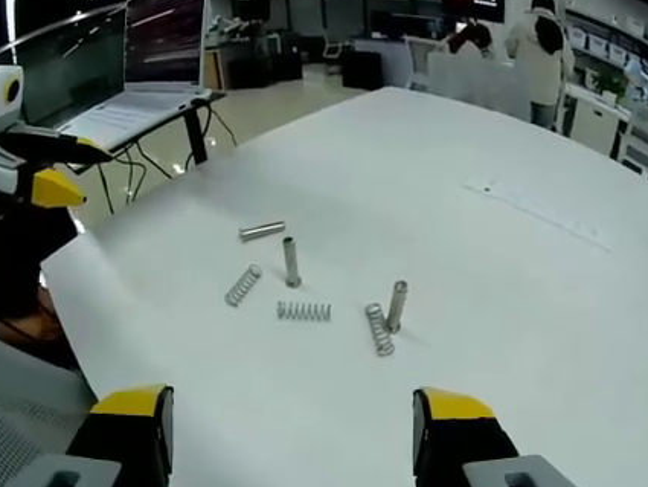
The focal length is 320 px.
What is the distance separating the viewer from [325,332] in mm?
295

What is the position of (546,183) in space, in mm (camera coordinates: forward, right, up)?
(530, 451, 120)

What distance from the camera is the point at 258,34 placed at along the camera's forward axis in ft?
14.562

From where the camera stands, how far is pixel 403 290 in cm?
26.1

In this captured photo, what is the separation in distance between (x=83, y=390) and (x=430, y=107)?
1028 millimetres

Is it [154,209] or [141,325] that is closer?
[141,325]

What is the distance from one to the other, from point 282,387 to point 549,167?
71.5 cm

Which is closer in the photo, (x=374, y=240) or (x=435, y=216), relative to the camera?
(x=374, y=240)

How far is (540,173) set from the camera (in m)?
0.566

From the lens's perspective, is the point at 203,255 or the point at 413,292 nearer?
the point at 413,292

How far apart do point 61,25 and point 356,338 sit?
6196 mm

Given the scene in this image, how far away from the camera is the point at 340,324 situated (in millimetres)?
302

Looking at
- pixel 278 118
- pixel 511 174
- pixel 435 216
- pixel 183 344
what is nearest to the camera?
pixel 183 344

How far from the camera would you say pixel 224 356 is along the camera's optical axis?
27.2 centimetres

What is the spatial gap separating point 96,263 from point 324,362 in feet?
1.139

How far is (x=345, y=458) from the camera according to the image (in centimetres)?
20.2

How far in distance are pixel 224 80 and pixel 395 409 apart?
5.179 m

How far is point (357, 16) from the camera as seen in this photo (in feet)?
13.537

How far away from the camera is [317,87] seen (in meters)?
4.368

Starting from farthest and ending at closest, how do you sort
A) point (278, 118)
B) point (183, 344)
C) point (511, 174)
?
1. point (278, 118)
2. point (511, 174)
3. point (183, 344)

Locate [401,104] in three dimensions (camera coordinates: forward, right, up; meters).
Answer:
(0.905, 0.246, 0.421)

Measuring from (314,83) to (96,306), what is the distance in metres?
4.984

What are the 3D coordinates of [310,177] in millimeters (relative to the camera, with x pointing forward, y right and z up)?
(531, -22, 109)
